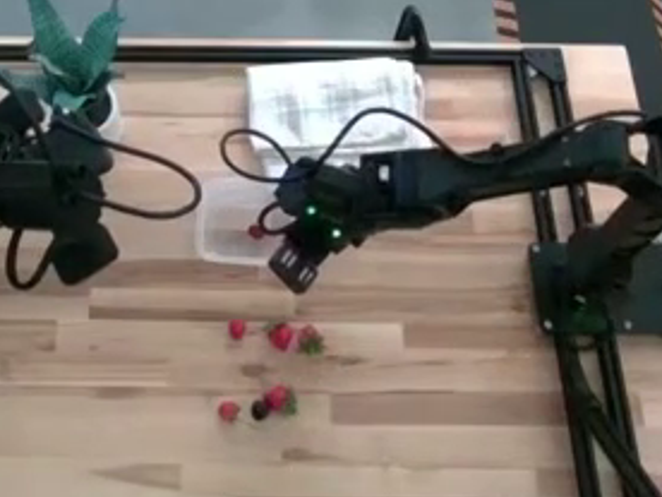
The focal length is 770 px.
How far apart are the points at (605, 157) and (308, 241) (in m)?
0.35
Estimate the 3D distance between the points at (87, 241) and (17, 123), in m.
0.13
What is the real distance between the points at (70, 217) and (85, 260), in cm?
12.2
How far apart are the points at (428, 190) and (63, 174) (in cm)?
37.0
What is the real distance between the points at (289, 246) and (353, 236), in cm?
7.6
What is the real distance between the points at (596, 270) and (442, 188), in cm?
27.2
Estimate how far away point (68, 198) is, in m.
0.59
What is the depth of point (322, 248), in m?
0.93
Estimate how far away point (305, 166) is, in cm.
81.6
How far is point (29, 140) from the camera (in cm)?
74.2
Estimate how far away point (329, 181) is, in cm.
78.7
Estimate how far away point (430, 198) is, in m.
0.75
